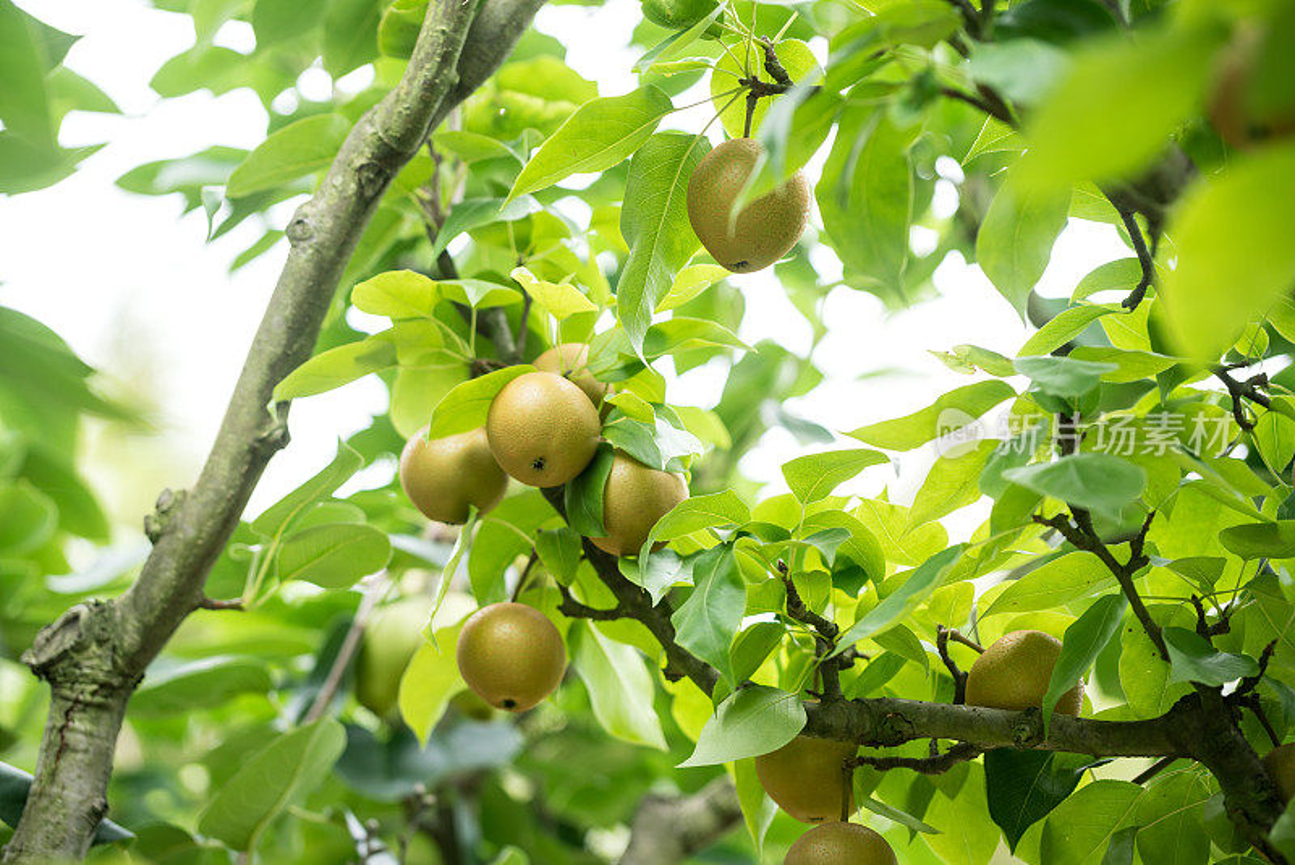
The real-world distance between the small branch at <1112, 564> and the cluster of pears at <534, 457> is approximately 343 millimeters.
The real-world distance between the green leaf at <656, 225> and the ripening pear at <755, 219> is approximately 72 millimeters.
Along the camera's viewing axis, the ripening pear at <755, 219> is 879 millimeters out.
The cluster of pears at <534, 457> is roughly 160 millimeters across.
